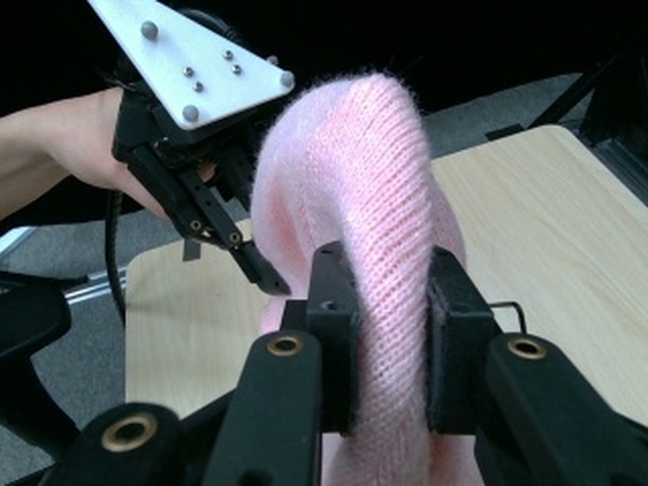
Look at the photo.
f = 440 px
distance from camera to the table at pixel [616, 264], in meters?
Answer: Approximately 0.442 meters.
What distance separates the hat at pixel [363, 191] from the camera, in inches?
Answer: Approximately 3.4 inches.
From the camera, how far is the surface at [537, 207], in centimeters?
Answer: Around 49.9 centimeters.
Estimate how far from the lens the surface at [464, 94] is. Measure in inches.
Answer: 52.5 inches, roughly.
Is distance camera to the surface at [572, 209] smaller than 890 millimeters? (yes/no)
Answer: yes
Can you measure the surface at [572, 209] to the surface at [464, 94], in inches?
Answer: Close to 37.5 inches.
